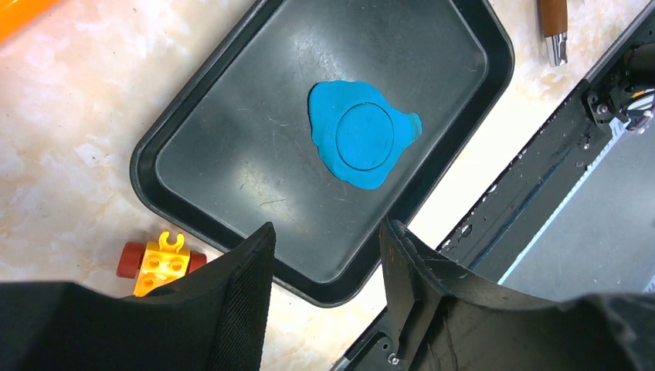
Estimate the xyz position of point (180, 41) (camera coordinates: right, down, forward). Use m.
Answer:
(-0.116, -0.109, 0.251)

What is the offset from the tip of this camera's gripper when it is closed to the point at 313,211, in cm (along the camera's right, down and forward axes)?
(-1.9, 0.6, 17.7)

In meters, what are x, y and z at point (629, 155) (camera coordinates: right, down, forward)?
(0.471, -0.047, 0.525)

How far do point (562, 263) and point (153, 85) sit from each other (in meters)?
0.588

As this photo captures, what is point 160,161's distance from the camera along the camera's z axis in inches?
10.32

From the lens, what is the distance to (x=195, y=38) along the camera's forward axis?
25.4 cm

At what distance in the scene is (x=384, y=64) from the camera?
0.324 m

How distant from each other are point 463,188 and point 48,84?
1.310 feet

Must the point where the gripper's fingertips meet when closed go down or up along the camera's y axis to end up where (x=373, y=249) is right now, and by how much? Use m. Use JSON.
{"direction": "down", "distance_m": 0.048}

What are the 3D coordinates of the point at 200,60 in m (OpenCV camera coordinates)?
(-0.103, -0.097, 0.259)

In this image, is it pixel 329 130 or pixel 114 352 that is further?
pixel 329 130

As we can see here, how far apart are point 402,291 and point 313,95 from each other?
8.98 inches

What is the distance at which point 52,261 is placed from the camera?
246 mm

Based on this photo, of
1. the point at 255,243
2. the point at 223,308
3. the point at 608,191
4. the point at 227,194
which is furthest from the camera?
the point at 608,191

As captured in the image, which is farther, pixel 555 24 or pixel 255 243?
pixel 555 24

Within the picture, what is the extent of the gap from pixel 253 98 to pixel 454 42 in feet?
0.729

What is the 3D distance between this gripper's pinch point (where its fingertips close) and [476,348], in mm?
97

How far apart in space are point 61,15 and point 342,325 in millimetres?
363

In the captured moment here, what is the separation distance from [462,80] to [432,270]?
1.072ft

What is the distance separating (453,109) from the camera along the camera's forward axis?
0.370m

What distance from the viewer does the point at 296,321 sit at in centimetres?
34.4

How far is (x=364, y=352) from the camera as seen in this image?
38.6cm

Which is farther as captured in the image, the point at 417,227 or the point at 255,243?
the point at 417,227

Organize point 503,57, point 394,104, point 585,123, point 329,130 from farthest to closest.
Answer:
point 585,123
point 503,57
point 394,104
point 329,130

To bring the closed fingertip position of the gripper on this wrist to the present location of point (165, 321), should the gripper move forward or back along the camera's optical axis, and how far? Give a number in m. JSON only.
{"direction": "back", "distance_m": 0.103}

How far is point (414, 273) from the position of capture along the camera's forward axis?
9.4 cm

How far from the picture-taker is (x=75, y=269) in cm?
25.3
